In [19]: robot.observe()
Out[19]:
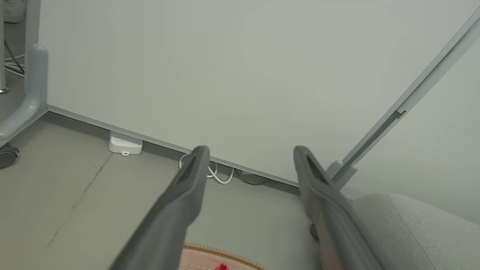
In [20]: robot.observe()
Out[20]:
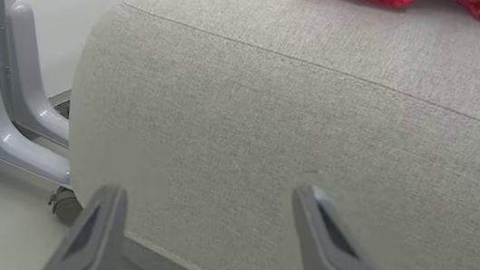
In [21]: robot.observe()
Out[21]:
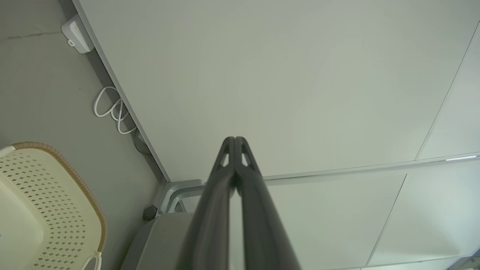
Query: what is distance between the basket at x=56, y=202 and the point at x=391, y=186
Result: 1.301 metres.
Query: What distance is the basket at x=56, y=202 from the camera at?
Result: 0.387 metres.
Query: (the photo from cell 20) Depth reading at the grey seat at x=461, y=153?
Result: 0.279 metres.
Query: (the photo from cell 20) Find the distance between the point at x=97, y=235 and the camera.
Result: 0.084 metres.
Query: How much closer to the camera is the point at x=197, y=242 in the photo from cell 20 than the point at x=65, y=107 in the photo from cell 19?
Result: 0.280 metres.
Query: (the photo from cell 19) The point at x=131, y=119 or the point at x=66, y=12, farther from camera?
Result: The point at x=131, y=119.
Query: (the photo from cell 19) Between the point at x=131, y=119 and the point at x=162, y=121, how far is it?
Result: 0.089 metres.
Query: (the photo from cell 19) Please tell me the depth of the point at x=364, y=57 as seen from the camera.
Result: 0.606 metres.
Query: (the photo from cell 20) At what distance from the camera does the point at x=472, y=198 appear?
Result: 0.277 metres.
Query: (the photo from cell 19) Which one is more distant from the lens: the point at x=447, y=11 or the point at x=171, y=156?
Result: The point at x=171, y=156.
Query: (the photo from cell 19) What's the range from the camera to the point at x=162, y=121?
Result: 0.707 metres.
